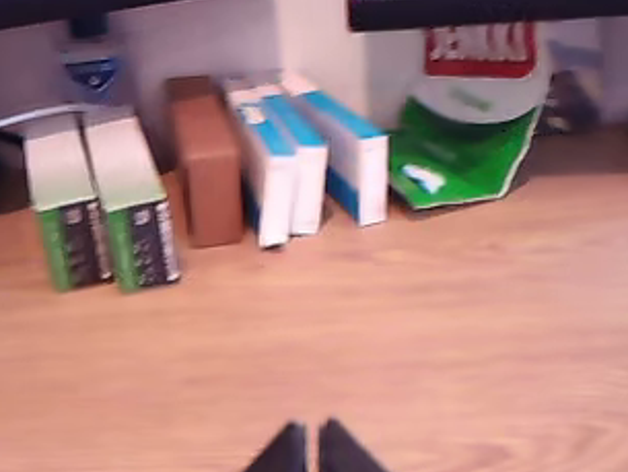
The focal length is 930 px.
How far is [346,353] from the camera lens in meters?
0.41

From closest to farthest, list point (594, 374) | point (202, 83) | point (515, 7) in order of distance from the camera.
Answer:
1. point (594, 374)
2. point (515, 7)
3. point (202, 83)

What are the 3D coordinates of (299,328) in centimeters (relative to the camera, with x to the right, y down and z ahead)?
(-0.7, 4.3, 43.2)

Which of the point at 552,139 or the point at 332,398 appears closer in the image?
the point at 332,398

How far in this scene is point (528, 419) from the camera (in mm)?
362

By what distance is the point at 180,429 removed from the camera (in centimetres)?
36.9

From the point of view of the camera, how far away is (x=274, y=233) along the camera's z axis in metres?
0.50

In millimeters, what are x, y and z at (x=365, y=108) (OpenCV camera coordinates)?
(35, -88, 640)

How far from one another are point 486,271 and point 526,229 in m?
0.05

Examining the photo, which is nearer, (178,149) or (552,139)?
(178,149)

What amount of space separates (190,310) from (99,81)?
0.715ft

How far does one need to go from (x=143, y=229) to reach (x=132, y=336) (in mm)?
55

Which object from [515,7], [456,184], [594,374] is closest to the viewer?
[594,374]

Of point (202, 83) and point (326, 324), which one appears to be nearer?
point (326, 324)

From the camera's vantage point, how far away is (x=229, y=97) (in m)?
0.59

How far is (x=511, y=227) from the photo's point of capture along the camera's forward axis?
0.51 meters

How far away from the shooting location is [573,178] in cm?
56.5

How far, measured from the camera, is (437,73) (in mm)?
607

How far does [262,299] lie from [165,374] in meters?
0.07

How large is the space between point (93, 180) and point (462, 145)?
0.23 meters

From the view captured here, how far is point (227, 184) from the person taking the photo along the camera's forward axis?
498 mm

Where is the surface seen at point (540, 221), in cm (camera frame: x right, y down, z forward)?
(12.4, -0.8, 51.6)

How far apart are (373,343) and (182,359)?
0.283ft
